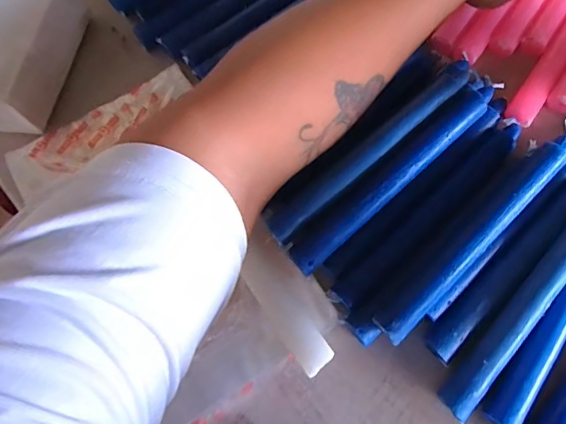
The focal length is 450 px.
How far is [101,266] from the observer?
0.185 metres

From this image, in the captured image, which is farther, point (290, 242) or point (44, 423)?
point (290, 242)

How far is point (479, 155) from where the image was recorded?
341 mm

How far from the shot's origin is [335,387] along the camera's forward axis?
0.329m

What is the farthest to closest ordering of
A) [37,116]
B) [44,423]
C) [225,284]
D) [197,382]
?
[37,116] → [197,382] → [225,284] → [44,423]

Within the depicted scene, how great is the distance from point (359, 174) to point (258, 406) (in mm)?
176

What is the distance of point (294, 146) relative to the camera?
244 millimetres

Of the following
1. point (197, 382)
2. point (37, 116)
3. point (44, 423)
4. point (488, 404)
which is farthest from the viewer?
point (37, 116)

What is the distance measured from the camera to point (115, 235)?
7.51 inches

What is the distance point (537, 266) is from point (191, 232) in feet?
0.815

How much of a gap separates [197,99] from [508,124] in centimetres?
26.3

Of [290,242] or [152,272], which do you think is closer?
[152,272]

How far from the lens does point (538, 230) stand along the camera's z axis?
1.051 feet

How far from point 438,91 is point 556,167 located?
10.5 centimetres

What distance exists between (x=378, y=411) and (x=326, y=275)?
0.097 metres

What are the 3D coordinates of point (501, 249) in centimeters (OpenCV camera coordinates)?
(16.3, 2.7, 32.3)

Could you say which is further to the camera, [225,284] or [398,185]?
[398,185]

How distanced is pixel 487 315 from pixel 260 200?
184mm

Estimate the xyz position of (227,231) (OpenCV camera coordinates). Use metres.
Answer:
(-0.024, 0.008, 0.217)

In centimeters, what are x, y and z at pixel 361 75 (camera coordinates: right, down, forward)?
(4.6, -8.0, 24.9)

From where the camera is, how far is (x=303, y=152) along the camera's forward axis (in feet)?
0.833

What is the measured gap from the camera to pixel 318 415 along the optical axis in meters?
0.327

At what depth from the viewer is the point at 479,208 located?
1.091ft
